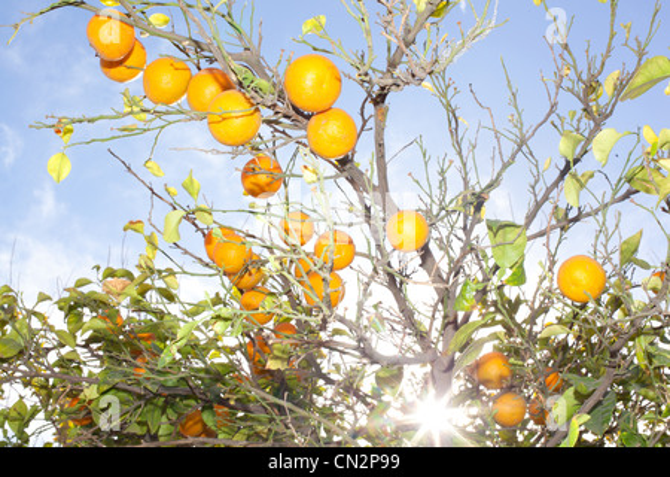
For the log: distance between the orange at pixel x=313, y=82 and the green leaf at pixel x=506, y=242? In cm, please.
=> roughly 35 cm
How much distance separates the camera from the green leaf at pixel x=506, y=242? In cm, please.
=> Roughly 114 cm.
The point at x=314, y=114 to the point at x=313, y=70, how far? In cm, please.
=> approx 7 cm
